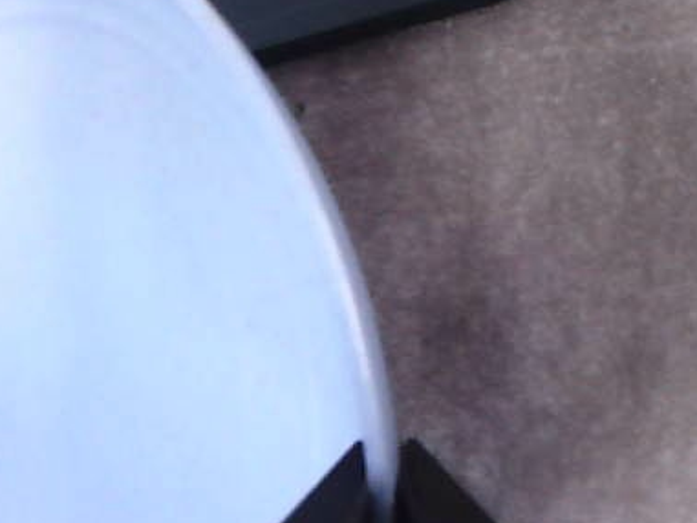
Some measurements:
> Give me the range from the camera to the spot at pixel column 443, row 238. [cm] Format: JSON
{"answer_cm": 21.0}
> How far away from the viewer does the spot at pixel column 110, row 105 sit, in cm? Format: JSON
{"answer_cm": 15.6}
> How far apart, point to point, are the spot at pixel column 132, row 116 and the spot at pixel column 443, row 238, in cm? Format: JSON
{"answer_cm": 8.8}
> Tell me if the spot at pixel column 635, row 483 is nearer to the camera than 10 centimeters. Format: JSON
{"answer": false}
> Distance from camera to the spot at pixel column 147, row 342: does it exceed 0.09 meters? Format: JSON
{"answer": true}
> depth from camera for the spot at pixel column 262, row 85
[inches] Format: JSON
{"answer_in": 4.1}
